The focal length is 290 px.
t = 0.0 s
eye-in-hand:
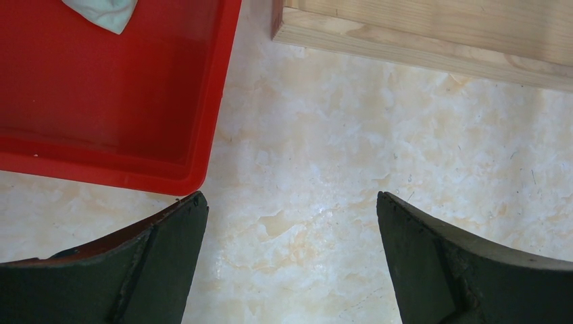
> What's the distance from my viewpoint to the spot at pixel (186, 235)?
11.9 cm
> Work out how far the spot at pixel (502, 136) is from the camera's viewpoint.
42.8 cm
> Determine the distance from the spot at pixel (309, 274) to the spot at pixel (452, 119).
28.4 cm
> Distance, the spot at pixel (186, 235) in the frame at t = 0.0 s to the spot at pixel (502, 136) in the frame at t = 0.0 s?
47.5 cm
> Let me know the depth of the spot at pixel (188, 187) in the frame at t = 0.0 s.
24.0 cm
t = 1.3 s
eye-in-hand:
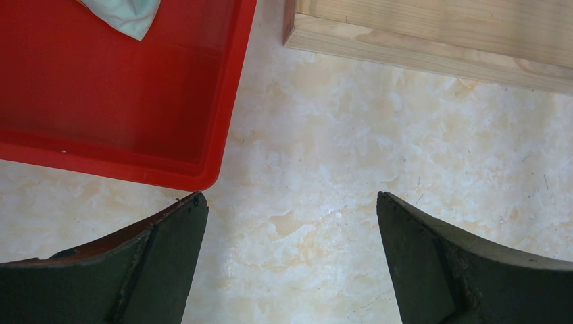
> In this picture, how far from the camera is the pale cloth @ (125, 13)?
27.1 cm
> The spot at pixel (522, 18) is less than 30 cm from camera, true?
No
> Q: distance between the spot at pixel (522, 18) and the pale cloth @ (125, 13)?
51.9 cm
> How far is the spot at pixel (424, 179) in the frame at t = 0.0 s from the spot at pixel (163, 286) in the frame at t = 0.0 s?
37.0 cm
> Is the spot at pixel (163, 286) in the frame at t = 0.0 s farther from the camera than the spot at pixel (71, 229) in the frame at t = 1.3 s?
No
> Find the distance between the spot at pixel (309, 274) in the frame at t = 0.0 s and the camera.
35.5 cm
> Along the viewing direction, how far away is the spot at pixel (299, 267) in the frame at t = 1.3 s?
35.4 cm
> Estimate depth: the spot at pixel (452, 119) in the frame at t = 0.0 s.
40.1 cm
